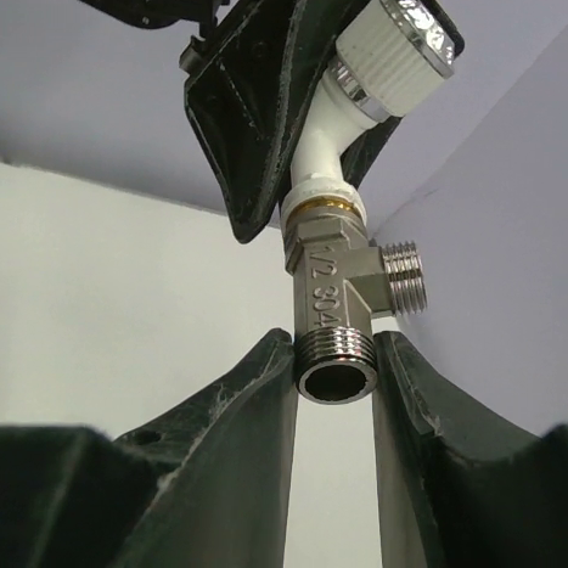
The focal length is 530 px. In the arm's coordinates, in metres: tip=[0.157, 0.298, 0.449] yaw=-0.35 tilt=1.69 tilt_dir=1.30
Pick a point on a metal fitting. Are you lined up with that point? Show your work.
Metal fitting: at (356, 279)
Spot straight below the gripper: (335, 338)
Offset right in the image ≈ -0.005 m, ignoring height (the point only appears right of the landing spot because of the viewpoint)
Offset up in the image ≈ 0.006 m
Image right, in the arm's axes = (cos(yaw), sin(yaw)) = (cos(-0.35), sin(-0.35)) = (0.939, -0.343)
Image up, in the arm's axes = (-sin(yaw), cos(yaw)) = (0.343, 0.939)
Move = offset right * image right + offset up * image up = -0.005 * (0.939, -0.343) + 0.006 * (0.343, 0.939) = (-0.003, 0.007) m
Target = tip + move = (0.157, 0.298) + (-0.003, 0.007) = (0.154, 0.305) m
Distance to move = sqrt((-0.003)^2 + 0.007^2) = 0.008 m
Lined up (within 0.02 m)? 0.008 < 0.02, so yes
